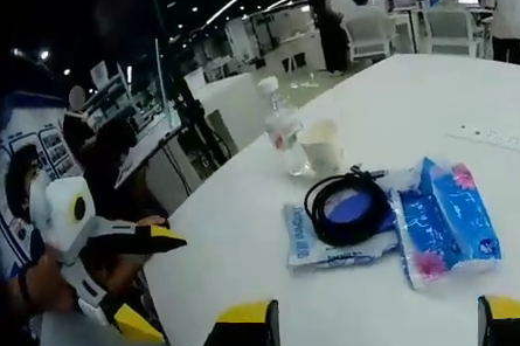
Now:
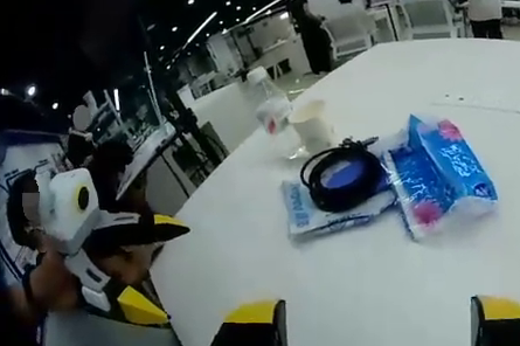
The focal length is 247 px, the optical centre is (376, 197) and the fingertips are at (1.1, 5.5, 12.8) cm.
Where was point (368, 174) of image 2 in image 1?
[374, 210]
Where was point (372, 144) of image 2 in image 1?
[381, 177]
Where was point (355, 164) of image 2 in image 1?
[362, 196]
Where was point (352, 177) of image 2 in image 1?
[357, 211]
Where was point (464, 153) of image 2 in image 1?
[474, 203]
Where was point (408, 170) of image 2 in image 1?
[415, 214]
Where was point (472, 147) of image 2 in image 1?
[482, 197]
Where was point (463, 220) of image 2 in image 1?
[466, 274]
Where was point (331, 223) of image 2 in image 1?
[331, 259]
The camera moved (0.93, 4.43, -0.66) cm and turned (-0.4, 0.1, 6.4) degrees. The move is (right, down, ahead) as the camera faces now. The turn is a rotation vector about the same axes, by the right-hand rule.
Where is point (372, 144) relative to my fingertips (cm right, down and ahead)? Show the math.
Match in image 1: (381, 177)
Lens distortion: small
Without the rotation = (381, 177) rotated by (0.4, -0.1, -6.4) degrees = (378, 175)
Parallax in y = 175 - 144 = 31 px
Pixels from centre = 175 - 197 = -22 px
Depth = (focal length × move down - pixels from centre × move ahead) / parallax = (247 × 4.43 - (-22) × (-0.66)) / 31 = (1094.21 - 14.52) / 31 = 1079.69 / 31 = 34.8 cm
Right of the camera = (x - centre x) × depth / focal length = (372 - 376) × 34.8 / 247 = -0.6 cm
Down from the camera = (y - centre y) × depth / focal length = (144 - 197) × 34.8 / 247 = -7.5 cm
From the fingertips = (right, down, depth) - fingertips = (-0.6, -7.5, 34.8) - (1.1, 5.5, 12.8) = (-1.7, -13.0, 22.0) cm
Is that point where the fingertips would close? no
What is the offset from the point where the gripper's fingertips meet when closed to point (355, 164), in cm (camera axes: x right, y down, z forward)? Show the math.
Match in image 1: (362, 196)
Lens distortion: small
Without the rotation = (362, 196) rotated by (0.4, -0.1, -6.4) degrees = (361, 196)
Parallax in y = 196 - 164 = 32 px
Pixels from centre = 196 - 197 = -1 px
Depth = (focal length × move down - pixels from centre × move ahead) / parallax = (247 × 4.43 - (-1) × (-0.66)) / 32 = (1094.21 - 0.66) / 32 = 1093.55 / 32 = 34.2 cm
Right of the camera = (x - centre x) × depth / focal length = (355 - 376) × 34.2 / 247 = -2.9 cm
Down from the camera = (y - centre y) × depth / focal length = (164 - 197) × 34.2 / 247 = -4.6 cm
From the fingertips = (right, down, depth) - fingertips = (-2.9, -4.6, 34.2) - (1.1, 5.5, 12.8) = (-4.0, -10.1, 21.4) cm
Is that point where the fingertips would close? no
